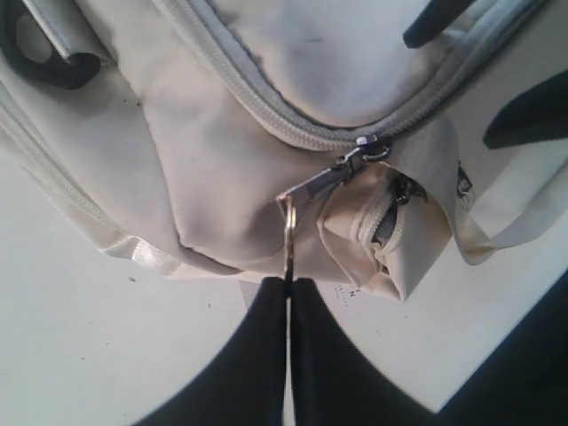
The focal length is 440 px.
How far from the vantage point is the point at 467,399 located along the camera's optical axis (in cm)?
29.7

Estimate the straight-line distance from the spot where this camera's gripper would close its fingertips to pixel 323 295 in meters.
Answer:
0.199

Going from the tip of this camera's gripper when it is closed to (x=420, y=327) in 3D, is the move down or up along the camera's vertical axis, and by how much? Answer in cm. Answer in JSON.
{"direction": "down", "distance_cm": 6.1}

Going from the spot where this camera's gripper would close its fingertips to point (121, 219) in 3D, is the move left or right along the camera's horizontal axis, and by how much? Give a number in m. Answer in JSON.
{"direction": "left", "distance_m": 0.058}

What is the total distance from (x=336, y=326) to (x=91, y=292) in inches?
11.03

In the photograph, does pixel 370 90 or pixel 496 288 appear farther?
pixel 496 288

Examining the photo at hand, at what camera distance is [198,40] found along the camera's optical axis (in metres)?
0.138

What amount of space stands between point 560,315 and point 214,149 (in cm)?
27.6

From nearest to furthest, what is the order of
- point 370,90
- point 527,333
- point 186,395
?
point 186,395 → point 370,90 → point 527,333

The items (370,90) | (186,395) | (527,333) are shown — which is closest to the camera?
(186,395)

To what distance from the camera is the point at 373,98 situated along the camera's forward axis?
14.2 centimetres

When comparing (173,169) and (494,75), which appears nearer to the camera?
(173,169)

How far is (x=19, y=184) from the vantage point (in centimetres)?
33.5

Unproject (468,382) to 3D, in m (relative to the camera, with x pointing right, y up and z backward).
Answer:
(0.125, -0.127, -0.298)

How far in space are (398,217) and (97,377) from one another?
259mm

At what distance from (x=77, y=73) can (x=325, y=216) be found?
0.337 ft

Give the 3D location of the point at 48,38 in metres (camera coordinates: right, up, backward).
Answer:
(-0.078, 0.052, -0.148)

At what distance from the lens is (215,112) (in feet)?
0.477

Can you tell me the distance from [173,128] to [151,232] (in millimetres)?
37

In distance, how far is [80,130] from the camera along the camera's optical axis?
0.513 feet

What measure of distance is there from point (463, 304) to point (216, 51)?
25.0cm

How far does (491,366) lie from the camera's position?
297 mm

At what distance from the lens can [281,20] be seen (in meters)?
0.144

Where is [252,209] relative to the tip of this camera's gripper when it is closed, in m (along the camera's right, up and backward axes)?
(-0.012, 0.026, -0.027)

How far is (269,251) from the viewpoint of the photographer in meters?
0.158

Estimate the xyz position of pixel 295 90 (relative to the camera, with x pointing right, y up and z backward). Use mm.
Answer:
(4, 32, -138)

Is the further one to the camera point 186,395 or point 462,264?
point 462,264
